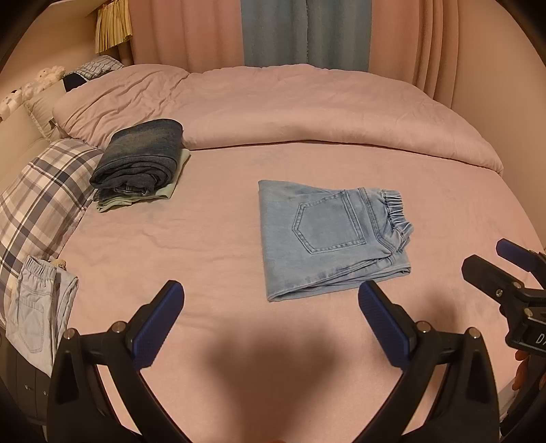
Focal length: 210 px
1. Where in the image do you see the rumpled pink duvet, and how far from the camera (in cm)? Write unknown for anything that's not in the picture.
(290, 109), 47 centimetres
